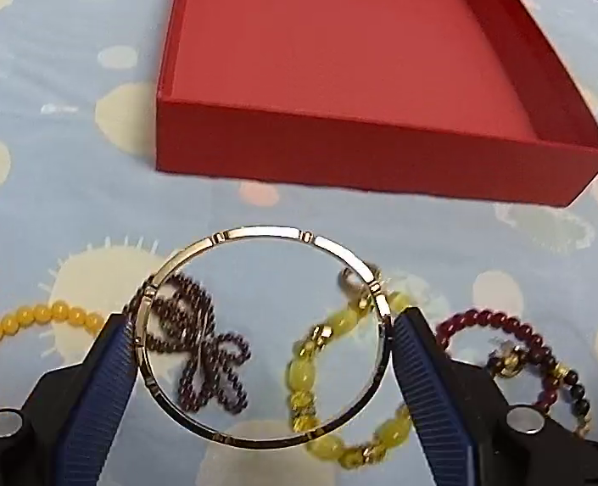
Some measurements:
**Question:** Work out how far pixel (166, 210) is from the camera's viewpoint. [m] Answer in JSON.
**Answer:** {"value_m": 0.23}

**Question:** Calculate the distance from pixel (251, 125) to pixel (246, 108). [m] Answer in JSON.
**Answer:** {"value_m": 0.01}

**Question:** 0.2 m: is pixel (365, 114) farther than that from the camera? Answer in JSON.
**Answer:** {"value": true}

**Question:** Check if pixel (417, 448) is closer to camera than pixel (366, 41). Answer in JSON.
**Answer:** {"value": true}

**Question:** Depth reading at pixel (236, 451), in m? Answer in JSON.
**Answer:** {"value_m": 0.18}

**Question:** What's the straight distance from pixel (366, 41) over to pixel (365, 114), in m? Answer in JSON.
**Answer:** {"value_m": 0.07}

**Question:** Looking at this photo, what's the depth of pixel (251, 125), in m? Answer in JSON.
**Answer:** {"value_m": 0.21}

